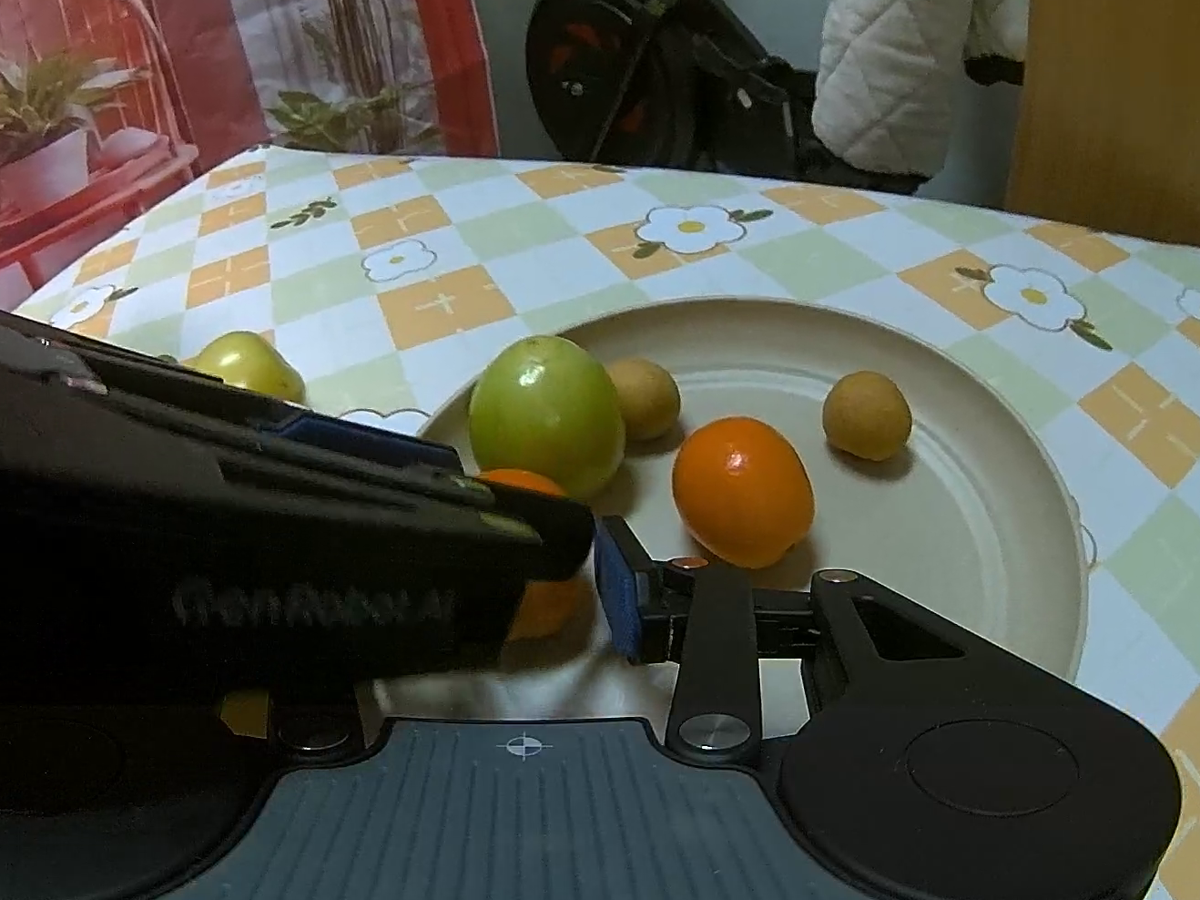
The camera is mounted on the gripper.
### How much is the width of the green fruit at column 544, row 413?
Best guess: 1.7 in.

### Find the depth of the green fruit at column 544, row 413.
About 7.1 in from the camera.

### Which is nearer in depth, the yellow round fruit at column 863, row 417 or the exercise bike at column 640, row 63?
It's the yellow round fruit.

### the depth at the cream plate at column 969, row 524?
That's 6.4 in.

